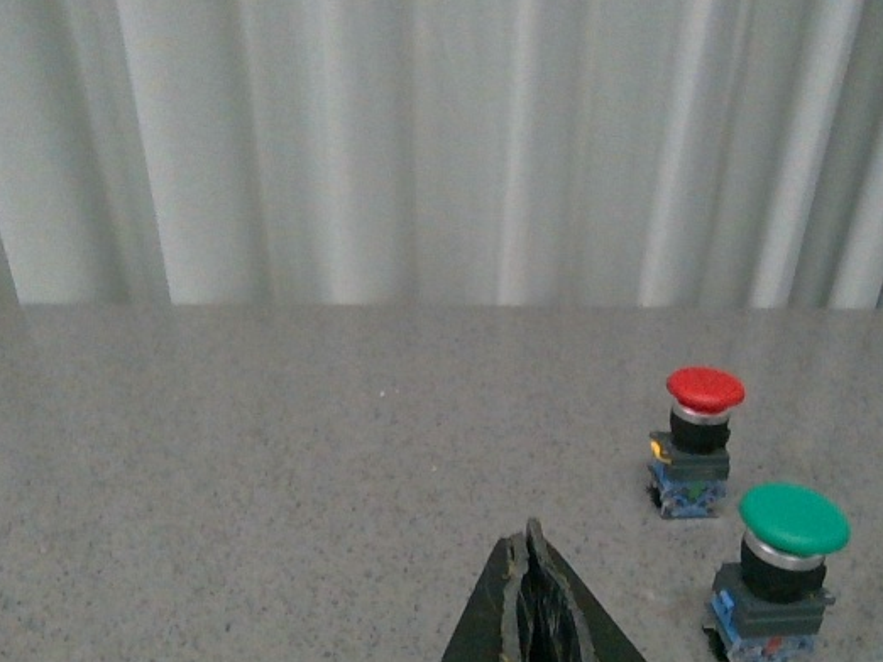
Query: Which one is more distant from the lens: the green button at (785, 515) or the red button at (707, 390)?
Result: the red button
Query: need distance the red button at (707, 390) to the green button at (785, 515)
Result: 10.0 centimetres
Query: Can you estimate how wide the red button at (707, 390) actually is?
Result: 3.5 centimetres
